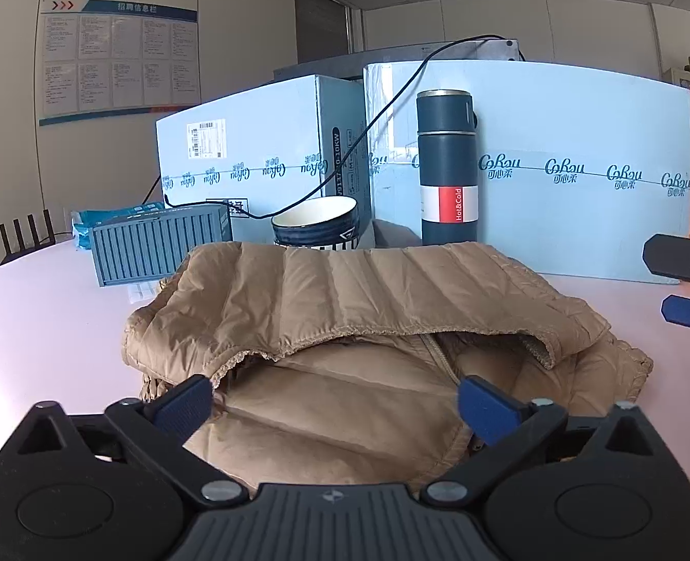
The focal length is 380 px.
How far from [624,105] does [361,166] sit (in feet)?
1.435

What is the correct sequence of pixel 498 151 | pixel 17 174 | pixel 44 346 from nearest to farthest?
1. pixel 44 346
2. pixel 498 151
3. pixel 17 174

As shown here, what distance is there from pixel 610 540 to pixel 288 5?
150.58 inches

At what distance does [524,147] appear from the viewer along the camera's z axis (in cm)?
43.3

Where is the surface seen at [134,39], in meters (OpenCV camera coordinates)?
(-1.175, -1.375, 1.628)

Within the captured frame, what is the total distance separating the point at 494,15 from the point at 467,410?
15.921 feet

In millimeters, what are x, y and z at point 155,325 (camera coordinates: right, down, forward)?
(-104, 24, 192)

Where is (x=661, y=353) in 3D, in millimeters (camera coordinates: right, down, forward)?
(299, 66, 266)

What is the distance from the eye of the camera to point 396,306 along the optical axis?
23.9 centimetres

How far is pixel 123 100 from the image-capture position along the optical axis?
1667mm

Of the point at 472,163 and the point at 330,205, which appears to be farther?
the point at 330,205

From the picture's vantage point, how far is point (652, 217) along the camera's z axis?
0.394 m

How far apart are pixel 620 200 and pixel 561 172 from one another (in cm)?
9.5

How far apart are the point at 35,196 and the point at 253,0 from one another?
7.496ft

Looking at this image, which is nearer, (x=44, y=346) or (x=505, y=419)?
(x=505, y=419)

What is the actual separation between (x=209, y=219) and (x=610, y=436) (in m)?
0.542

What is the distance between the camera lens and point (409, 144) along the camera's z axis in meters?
0.480

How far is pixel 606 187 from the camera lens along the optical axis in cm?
40.8

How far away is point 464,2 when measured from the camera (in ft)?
11.630

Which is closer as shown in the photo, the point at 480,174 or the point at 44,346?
the point at 44,346

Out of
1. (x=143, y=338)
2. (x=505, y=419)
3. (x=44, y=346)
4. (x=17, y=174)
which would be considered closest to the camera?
(x=505, y=419)

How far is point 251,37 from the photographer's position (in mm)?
2512

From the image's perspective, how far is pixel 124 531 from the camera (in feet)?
0.144
